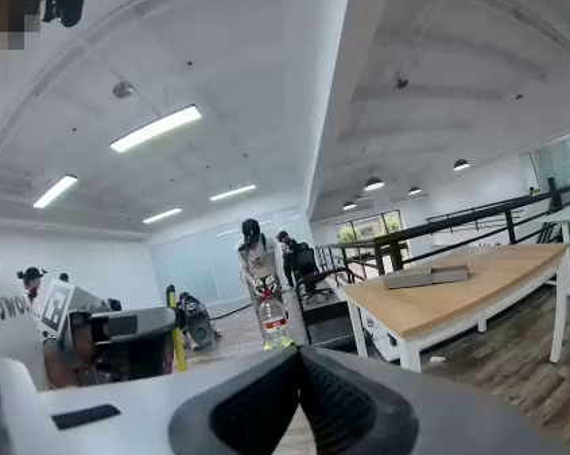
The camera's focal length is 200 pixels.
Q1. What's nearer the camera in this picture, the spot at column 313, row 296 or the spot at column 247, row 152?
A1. spot at column 313, row 296

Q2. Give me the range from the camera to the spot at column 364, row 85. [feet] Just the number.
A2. 10.2

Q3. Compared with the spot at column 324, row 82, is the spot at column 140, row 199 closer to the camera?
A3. No.

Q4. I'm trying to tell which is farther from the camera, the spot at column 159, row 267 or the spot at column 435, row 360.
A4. spot at column 159, row 267

